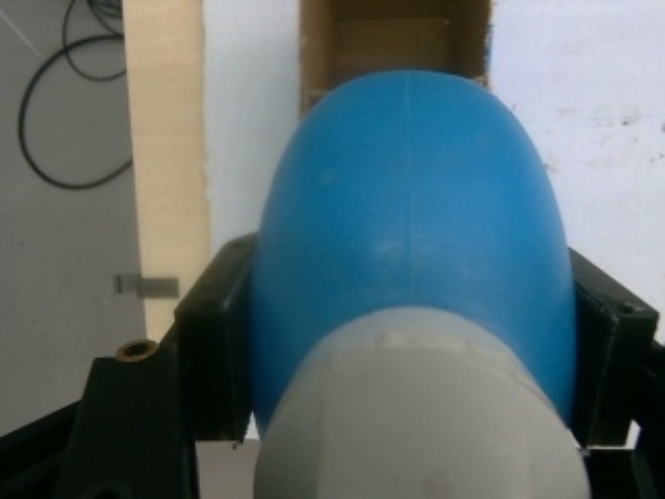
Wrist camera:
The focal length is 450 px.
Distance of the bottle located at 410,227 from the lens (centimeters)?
Estimated at 7.1 centimetres.
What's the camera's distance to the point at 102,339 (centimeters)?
I'd say 119.5 centimetres.
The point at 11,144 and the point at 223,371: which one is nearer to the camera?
The point at 223,371, I think.
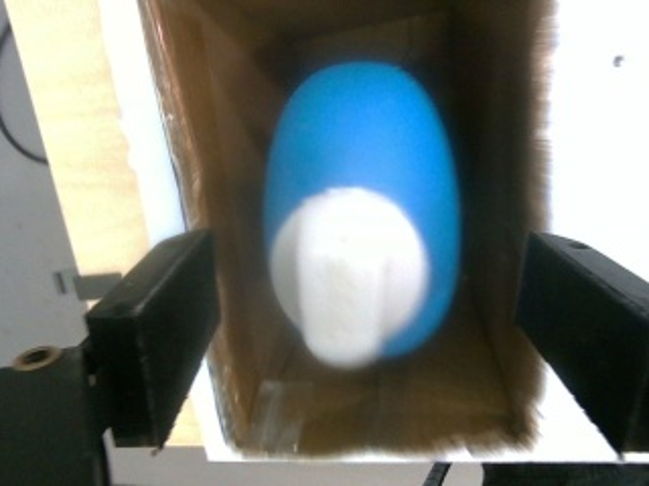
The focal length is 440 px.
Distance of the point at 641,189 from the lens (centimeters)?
Estimated at 25.3 centimetres.
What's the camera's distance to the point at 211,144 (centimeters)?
I'd say 13.9 centimetres.
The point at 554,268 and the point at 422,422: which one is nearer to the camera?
The point at 554,268, I think.
